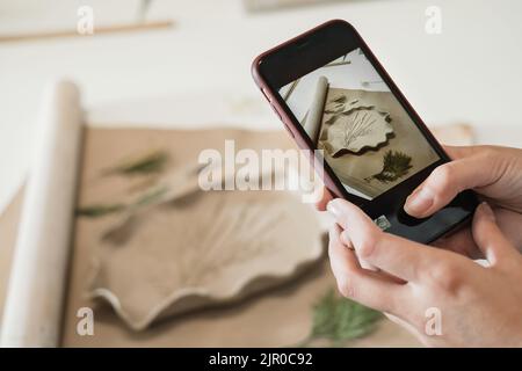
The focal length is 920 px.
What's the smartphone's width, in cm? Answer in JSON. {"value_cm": 6.1}
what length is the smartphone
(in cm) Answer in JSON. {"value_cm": 13.6}
